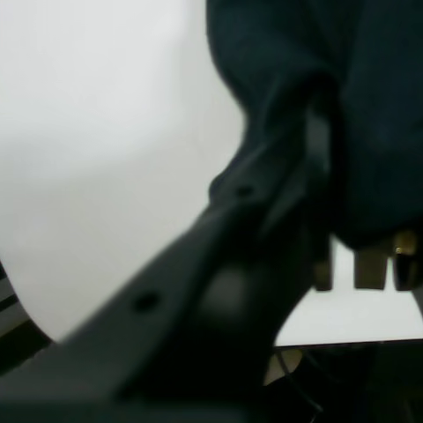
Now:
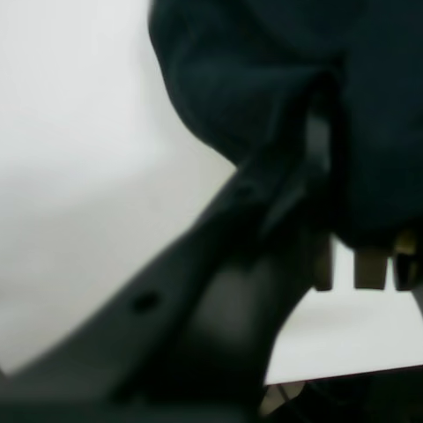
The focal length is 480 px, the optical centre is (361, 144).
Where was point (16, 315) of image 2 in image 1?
[44, 269]
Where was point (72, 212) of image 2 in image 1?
[116, 169]
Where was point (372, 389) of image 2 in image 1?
[373, 375]
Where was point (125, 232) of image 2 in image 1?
[169, 192]
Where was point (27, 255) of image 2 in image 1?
[64, 209]
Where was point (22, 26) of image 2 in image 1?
out of view
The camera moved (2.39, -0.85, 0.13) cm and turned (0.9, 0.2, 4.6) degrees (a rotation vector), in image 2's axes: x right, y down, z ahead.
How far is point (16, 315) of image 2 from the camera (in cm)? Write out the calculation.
In image 1: (44, 269)
Lens distortion: small
With the camera's turn undone = (44, 269) rotated by (-0.9, -0.2, -4.6) degrees = (52, 303)
Disparity in x = 52 - 16 = 36 px
Pixels from centre = 52 - 361 = -309 px
Depth = (focal length × move right - pixels from centre × move ahead) / disparity = (480 × 2.39 - (-309) × 0.13) / 36 = (1147.2 - (-40.17)) / 36 = 1187.37 / 36 = 33.0 cm
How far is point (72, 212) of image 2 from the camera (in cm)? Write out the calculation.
In image 1: (116, 169)
Lens distortion: small
With the camera's turn undone = (116, 169) rotated by (-0.9, -0.2, -4.6) degrees = (117, 196)
Disparity in x = 117 - 72 = 45 px
Pixels from centre = 117 - 361 = -244 px
Depth = (focal length × move right - pixels from centre × move ahead) / disparity = (480 × 2.39 - (-244) × 0.13) / 45 = (1147.2 - (-31.72)) / 45 = 1178.92 / 45 = 26.2 cm
